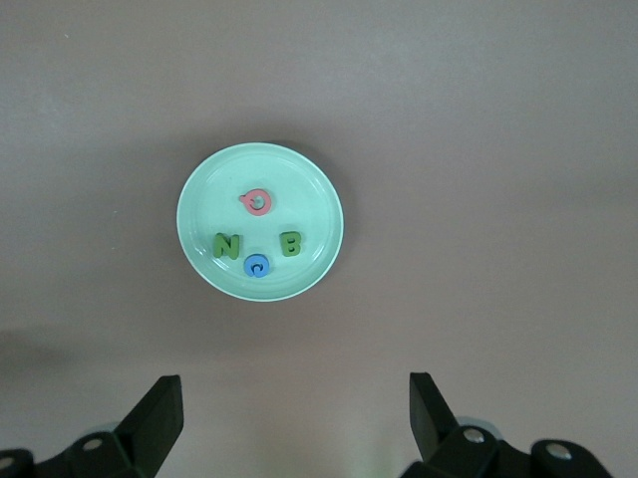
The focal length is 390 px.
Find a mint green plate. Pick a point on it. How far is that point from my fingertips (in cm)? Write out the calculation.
Where the fingertips would meet: at (295, 380), depth ≈ 16.4 cm
Mint green plate: at (304, 206), depth ≈ 47.5 cm
Forward = object depth - fingertip depth = 47.5 - 16.4 = 31.1 cm
Right of the fingertips ≈ -1.0 cm
Down from the fingertips ≈ -10.2 cm
Total distance = sqrt(forward^2 + right^2 + down^2) = sqrt(31.1^2 + (-1.0)^2 + (-10.2)^2) = 32.7 cm
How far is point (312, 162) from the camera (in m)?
0.463
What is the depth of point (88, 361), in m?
0.550
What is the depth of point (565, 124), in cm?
45.3
